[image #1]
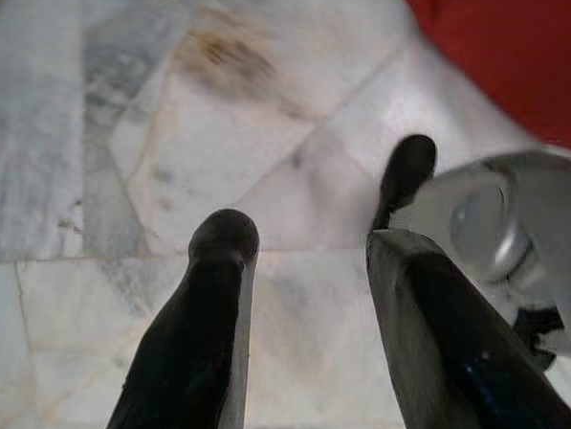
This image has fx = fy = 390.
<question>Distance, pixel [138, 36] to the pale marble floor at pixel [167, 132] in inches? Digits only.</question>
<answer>5.9</answer>
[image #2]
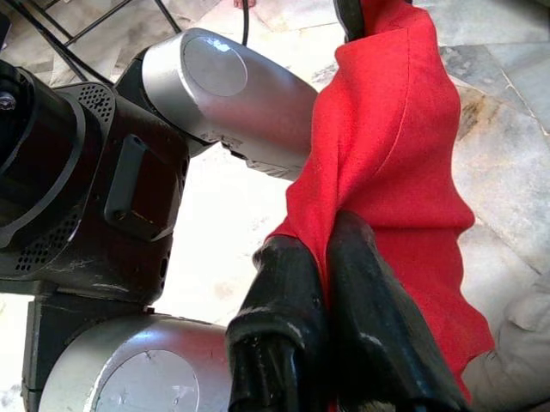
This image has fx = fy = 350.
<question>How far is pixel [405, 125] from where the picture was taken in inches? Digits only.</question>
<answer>4.0</answer>
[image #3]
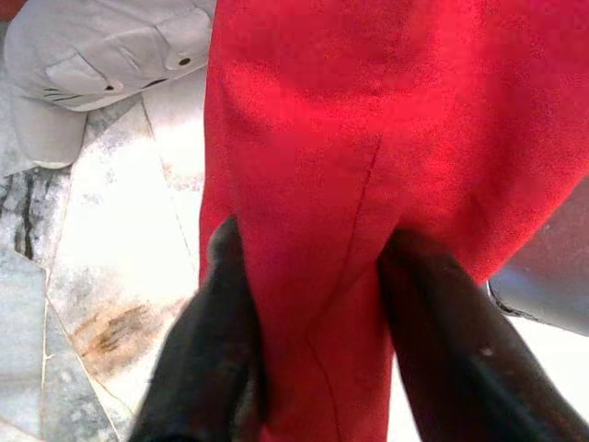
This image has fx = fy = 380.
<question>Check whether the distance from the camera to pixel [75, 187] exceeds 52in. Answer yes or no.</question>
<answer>No.</answer>
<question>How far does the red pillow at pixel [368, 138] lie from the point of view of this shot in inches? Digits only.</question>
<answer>2.4</answer>
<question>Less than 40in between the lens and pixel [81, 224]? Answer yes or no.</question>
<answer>Yes.</answer>
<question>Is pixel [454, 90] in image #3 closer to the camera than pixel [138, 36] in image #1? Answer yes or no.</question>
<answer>Yes.</answer>
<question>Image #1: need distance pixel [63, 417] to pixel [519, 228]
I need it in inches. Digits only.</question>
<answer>32.7</answer>
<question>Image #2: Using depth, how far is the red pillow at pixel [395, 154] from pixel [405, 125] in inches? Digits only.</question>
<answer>0.4</answer>
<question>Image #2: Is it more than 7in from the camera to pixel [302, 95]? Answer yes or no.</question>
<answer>Yes.</answer>
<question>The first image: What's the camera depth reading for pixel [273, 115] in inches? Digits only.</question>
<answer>23.5</answer>
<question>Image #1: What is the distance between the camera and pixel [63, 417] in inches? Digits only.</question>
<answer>28.2</answer>
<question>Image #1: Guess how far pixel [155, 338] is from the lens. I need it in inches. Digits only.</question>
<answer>2.4</answer>
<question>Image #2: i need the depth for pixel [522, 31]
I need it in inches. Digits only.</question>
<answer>36.9</answer>
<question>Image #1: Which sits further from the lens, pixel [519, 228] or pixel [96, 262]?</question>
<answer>pixel [96, 262]</answer>
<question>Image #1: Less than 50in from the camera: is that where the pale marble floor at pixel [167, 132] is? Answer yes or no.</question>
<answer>Yes.</answer>
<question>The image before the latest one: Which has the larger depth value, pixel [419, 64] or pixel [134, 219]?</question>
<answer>pixel [134, 219]</answer>
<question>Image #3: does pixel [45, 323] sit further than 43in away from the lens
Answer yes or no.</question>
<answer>No.</answer>
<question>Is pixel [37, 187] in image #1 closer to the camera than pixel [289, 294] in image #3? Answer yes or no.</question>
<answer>No.</answer>
